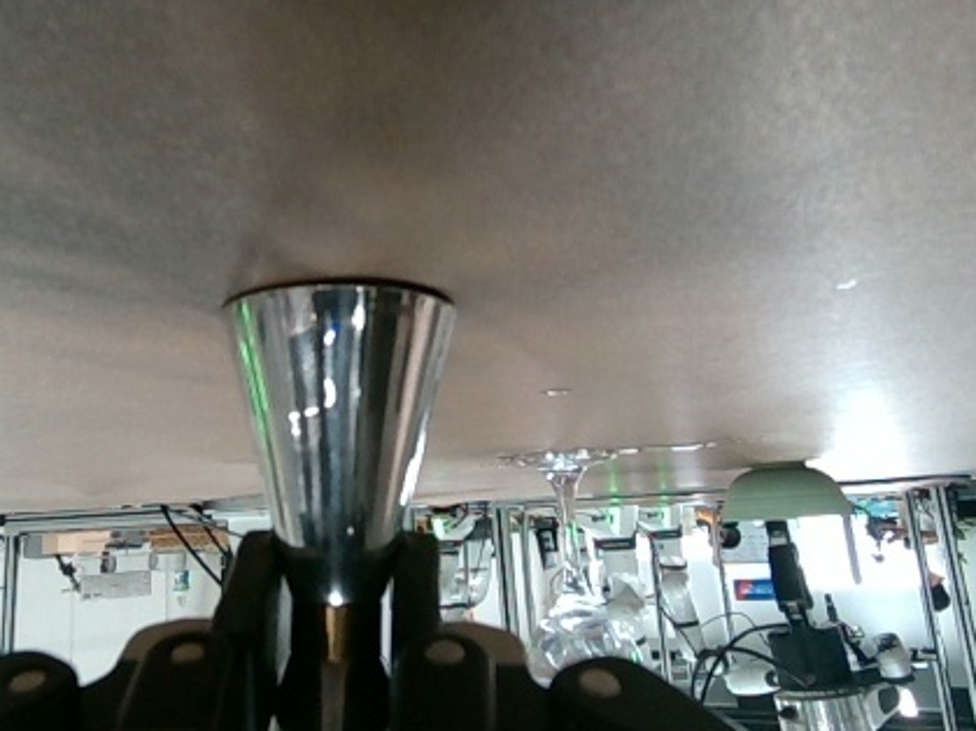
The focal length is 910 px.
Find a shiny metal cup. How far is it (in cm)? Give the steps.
Position in the image: (343, 359)
Edges: (335, 282), (388, 542)
Span in the image = sqrt((388 - 335)^2 + (542 - 282)^2) = 265 px
Real span ≈ 4.2 cm
Distance from the camera = focal length * real span / span in the image = 910 * 4.2 / 265 = 14.4 cm
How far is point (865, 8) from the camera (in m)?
0.07
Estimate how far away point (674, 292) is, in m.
0.16
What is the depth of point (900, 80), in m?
0.08
